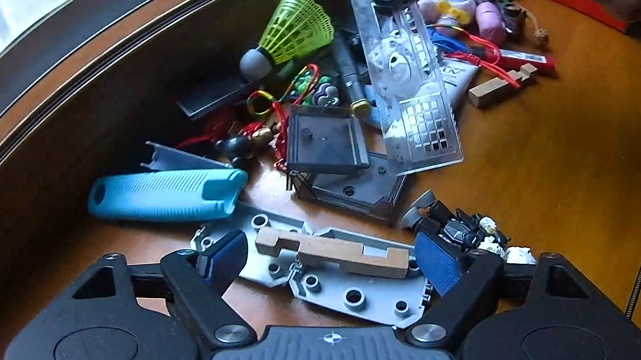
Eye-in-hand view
If an outpainting tool extended the scene outward past the turquoise ribbed handle, away from the notched wooden block @ (338, 254), which border would grow, left or right? -> Left
Suppose a robot drags the turquoise ribbed handle a little to the right. Relative to the image, is that toward the centre or away from the centre? -> Toward the centre
